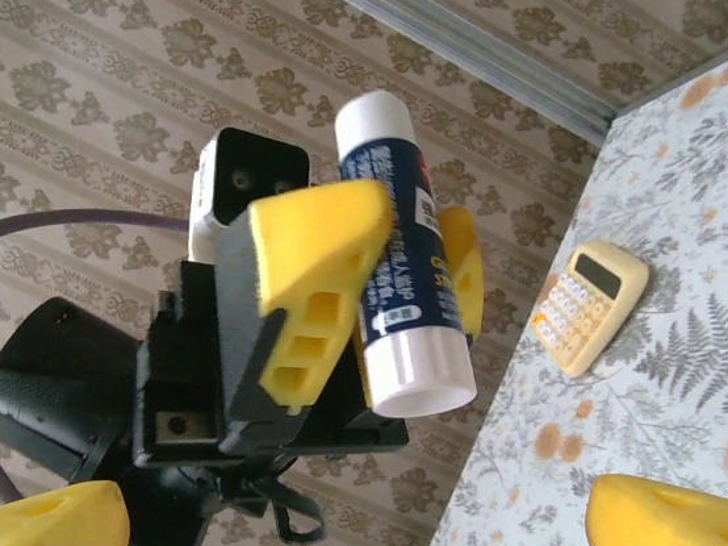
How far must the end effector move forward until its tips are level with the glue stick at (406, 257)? 0.047 metres
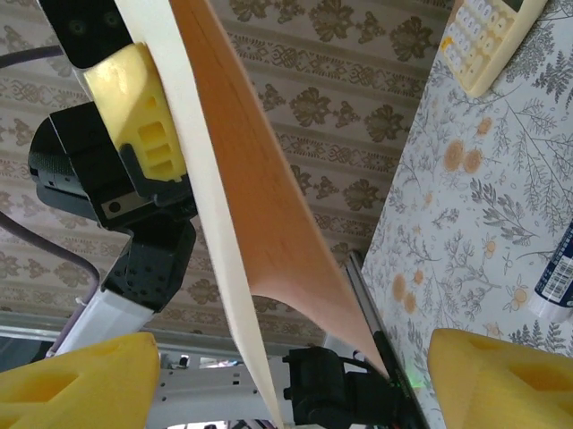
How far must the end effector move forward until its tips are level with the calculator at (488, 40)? 0.328 metres
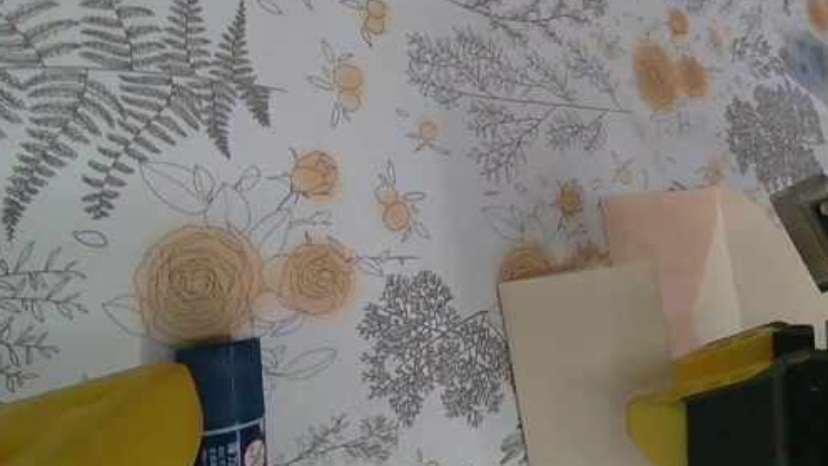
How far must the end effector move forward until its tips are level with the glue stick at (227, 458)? 0.061 metres
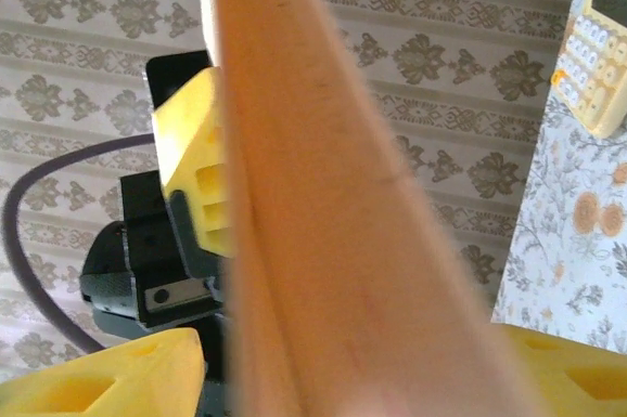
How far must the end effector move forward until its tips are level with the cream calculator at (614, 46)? 0.292 metres
